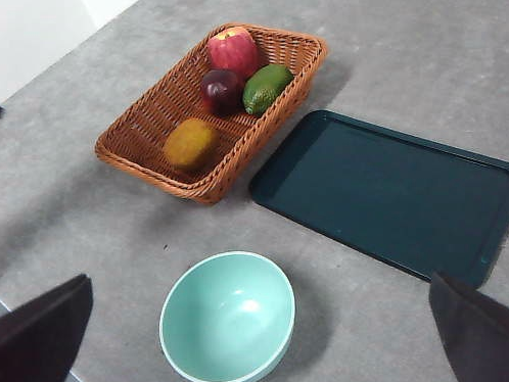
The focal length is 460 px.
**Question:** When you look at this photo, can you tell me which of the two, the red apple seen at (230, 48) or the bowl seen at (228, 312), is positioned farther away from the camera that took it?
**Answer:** The red apple is the more distant one.

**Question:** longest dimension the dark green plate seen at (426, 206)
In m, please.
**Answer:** Estimated 0.265 m.

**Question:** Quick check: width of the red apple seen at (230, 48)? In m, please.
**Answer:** roughly 0.065 m

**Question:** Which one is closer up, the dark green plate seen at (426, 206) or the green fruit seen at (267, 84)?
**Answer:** Pretty sure it's the dark green plate.

